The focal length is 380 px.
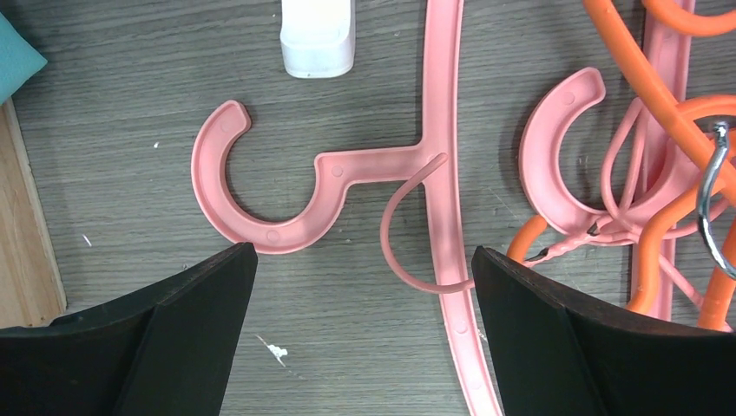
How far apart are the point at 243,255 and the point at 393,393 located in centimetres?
12.3

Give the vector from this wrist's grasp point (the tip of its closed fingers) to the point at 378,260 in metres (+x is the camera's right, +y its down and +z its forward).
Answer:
(0.008, 0.008, 0.043)

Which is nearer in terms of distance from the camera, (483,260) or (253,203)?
(483,260)

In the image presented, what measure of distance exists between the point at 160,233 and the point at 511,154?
18.5 centimetres

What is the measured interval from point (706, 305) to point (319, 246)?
172 millimetres

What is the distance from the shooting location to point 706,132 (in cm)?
15.7

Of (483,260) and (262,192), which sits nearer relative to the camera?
(483,260)

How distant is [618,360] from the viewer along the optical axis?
62mm

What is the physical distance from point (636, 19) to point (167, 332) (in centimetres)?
21.0

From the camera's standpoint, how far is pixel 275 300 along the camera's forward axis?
20.2 centimetres

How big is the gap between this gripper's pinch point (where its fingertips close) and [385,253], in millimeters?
32

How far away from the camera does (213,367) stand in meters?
0.111

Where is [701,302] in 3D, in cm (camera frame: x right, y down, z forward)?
(14.7, 4.1, 16.4)

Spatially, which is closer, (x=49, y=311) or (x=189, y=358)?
(x=189, y=358)

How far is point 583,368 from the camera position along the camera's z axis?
72mm

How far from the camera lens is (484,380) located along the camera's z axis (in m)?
0.195

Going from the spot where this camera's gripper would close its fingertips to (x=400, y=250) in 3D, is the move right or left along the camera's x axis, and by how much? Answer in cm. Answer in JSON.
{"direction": "right", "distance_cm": 1.9}

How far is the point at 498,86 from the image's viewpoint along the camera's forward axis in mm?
171

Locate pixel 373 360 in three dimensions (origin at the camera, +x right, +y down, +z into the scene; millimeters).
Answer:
(3, 81, 203)

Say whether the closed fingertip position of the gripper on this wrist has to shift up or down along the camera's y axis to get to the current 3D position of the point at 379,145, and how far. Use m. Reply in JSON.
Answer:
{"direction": "up", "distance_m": 0.049}

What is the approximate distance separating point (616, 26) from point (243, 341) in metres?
0.222

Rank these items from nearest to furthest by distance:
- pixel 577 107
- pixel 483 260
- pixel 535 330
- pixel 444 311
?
pixel 535 330, pixel 483 260, pixel 577 107, pixel 444 311

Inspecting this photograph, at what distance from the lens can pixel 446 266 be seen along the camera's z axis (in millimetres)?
185

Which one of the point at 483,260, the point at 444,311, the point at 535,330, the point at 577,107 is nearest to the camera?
the point at 535,330

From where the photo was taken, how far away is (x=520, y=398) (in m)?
0.102

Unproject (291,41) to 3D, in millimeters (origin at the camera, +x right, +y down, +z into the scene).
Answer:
(-31, -68, 149)

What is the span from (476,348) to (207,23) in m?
0.209
